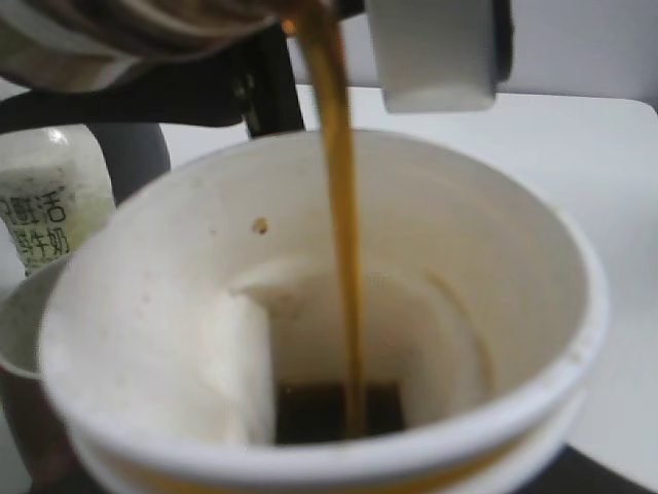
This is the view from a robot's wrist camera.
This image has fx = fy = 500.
the surface at column 66, row 169 observed depth - 247mm
nearer item, the surface at column 632, row 350 vs the surface at column 29, row 420 - the surface at column 29, row 420
farther from viewpoint the surface at column 571, row 38 vs the surface at column 27, row 380 - the surface at column 571, row 38
viewer distance to the surface at column 479, row 128 - 519mm
the surface at column 482, row 150 observed depth - 478mm
the surface at column 632, row 350 / the surface at column 66, row 169 distance - 318mm
